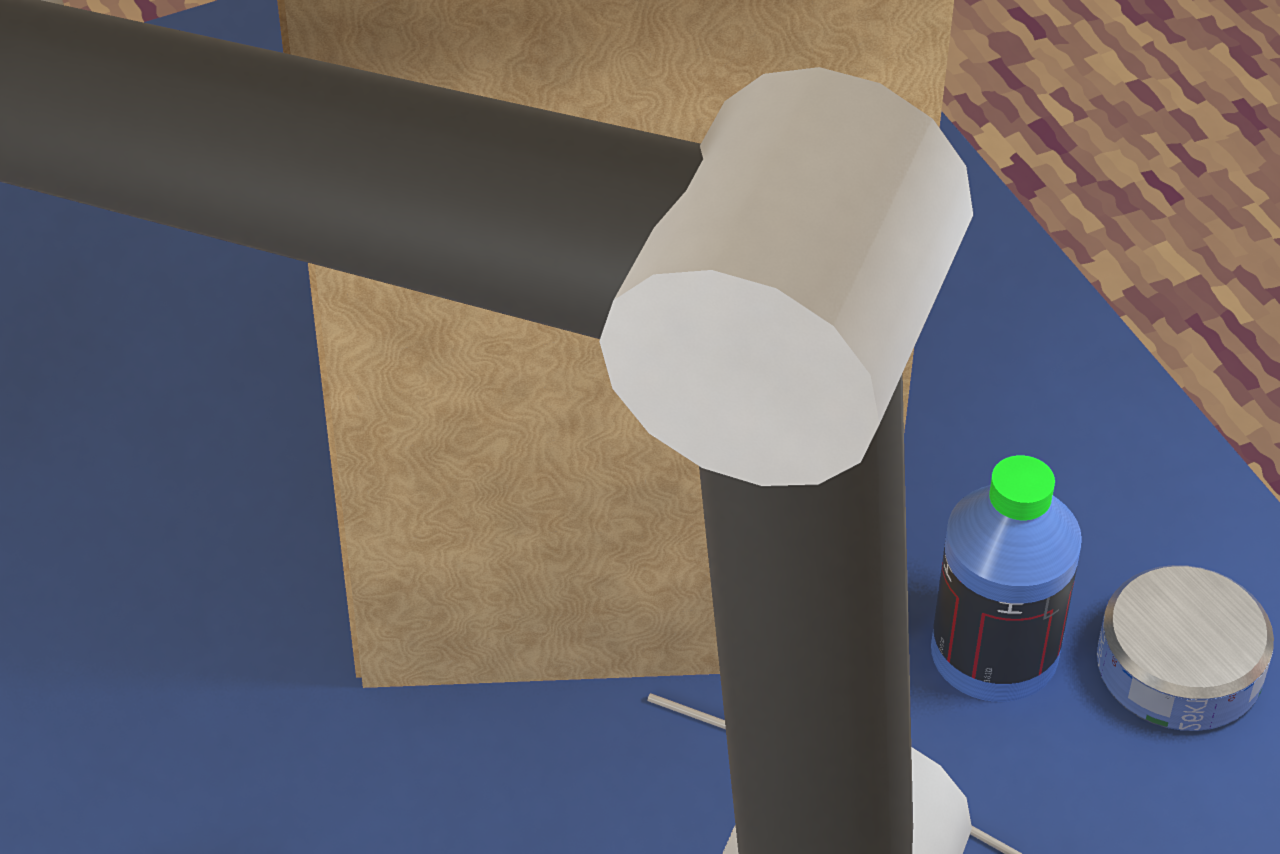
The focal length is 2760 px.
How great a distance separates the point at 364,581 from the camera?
1.337 m

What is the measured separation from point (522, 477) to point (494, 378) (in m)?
0.069

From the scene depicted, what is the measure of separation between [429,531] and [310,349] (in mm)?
278

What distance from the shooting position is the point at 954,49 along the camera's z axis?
2.886m

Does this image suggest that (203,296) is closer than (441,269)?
No

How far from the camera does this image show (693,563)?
1.340 m

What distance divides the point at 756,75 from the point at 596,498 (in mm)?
266

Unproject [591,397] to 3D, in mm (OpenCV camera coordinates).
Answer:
(-22, -13, 1248)

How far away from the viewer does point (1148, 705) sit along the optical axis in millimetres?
1376

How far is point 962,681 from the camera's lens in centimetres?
139.5

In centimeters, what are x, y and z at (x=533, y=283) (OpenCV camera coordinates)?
(-3.5, -4.8, 91.8)

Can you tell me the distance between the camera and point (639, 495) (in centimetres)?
130.1

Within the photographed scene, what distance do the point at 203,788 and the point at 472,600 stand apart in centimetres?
16.2

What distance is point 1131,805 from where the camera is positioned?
1.355 metres

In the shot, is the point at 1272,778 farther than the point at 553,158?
Yes

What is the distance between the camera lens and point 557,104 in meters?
1.117

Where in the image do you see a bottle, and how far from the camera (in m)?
(1006, 584), 1.328 m

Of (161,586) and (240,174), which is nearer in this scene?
(240,174)
